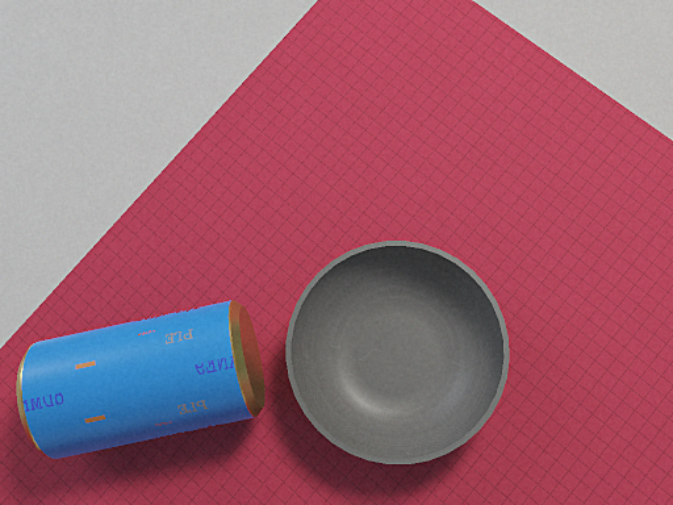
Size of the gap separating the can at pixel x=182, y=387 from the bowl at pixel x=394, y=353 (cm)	1.8 cm
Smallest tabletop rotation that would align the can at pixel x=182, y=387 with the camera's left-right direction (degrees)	12°
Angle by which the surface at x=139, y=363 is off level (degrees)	8°
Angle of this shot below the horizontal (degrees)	77°
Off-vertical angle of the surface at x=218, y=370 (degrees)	77°
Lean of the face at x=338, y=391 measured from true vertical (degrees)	57°
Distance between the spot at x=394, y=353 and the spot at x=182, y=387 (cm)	12.8 cm
